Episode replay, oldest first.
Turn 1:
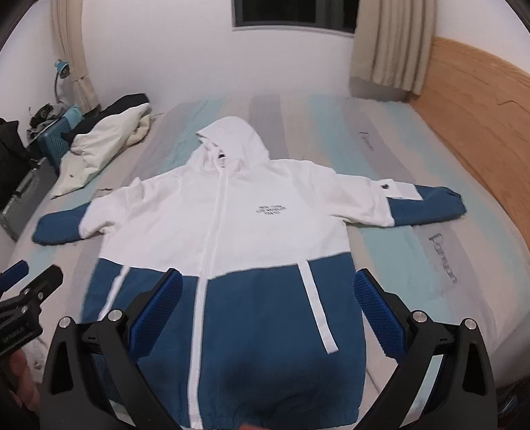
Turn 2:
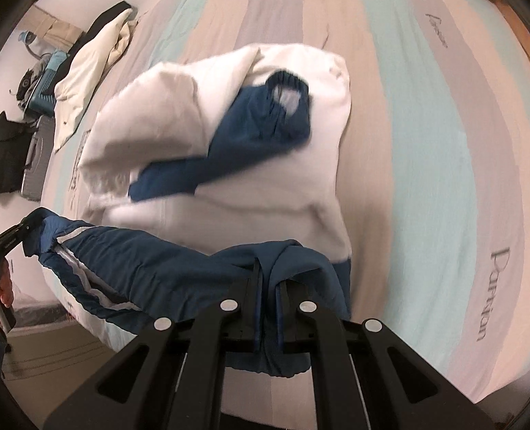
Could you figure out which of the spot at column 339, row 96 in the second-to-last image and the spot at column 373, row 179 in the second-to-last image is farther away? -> The spot at column 339, row 96 in the second-to-last image.
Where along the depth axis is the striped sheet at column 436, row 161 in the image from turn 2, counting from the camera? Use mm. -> ~211mm.
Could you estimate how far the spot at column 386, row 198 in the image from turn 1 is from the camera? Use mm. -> ~507mm.
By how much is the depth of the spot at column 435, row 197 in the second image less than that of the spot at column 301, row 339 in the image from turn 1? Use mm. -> 83mm.
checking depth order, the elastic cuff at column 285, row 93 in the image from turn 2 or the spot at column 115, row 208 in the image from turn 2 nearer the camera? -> The elastic cuff at column 285, row 93 in the image from turn 2.
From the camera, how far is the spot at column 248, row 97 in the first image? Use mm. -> ~1007mm.
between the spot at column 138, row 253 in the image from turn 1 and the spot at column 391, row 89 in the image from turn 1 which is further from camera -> The spot at column 391, row 89 in the image from turn 1.
